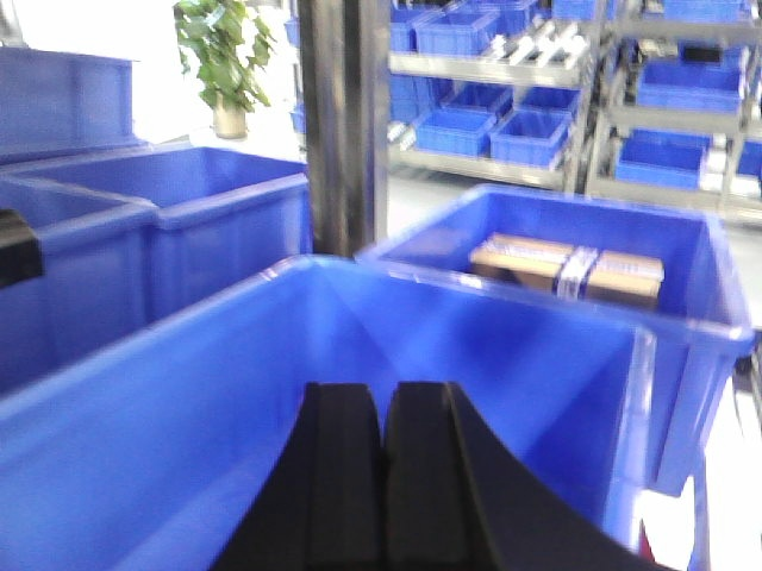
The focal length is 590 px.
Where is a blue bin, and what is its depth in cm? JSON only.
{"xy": [688, 362], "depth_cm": 49.0}
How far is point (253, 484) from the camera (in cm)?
49.9
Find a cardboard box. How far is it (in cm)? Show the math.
Location: (567, 270)
Opposite edges: (470, 255), (660, 285)
Apparent size = sqrt((660 - 470)^2 + (285 - 255)^2) = 192 px
Actual size: about 26.2 cm
Distance from the camera = focal length * actual size / apparent size = 590 * 26.2 / 192 = 80.5 cm
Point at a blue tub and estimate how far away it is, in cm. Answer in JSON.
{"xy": [62, 314], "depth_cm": 58.6}
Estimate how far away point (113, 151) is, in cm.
102.0
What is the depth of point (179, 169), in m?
1.08
